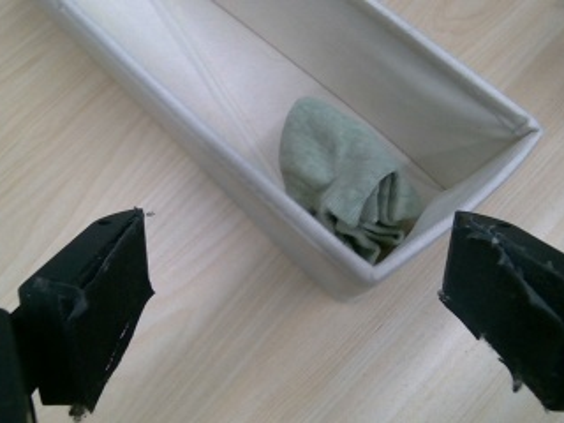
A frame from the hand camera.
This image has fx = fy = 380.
Q: Which of these is closer to the viewer: the point at column 534, row 300 or the crumpled grey-green cloth near column 348, row 178? Tell me briefly.
A: Should be the point at column 534, row 300.
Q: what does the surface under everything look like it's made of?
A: light wood or wood laminate
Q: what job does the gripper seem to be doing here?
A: putting a cloth in a box or taking it out
Q: If I'm looking through this camera, how far away is the point at column 203, row 187? Tell me briefly.
A: Roughly 272mm.
Q: Find the distance between the point at column 185, row 388 and the camera. Tell me briefly.
A: About 236mm.
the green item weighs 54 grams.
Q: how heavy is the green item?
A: it weighs 54 grams.
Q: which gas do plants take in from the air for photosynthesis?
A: plants take in carbon dioxide for photosynthesis.
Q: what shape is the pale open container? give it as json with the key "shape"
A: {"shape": "rectangular"}
